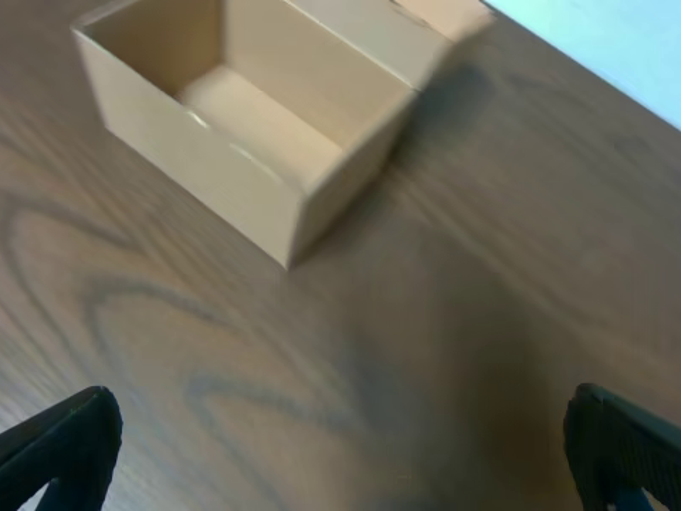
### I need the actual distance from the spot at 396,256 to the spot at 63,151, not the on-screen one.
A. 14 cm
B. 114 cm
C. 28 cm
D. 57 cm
C. 28 cm

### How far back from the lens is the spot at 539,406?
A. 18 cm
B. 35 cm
B. 35 cm

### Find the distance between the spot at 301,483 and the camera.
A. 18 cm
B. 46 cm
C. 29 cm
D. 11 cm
C. 29 cm

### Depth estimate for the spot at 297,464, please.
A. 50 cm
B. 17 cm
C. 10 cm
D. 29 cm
D. 29 cm

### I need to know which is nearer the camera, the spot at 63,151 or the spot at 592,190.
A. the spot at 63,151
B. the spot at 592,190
A. the spot at 63,151

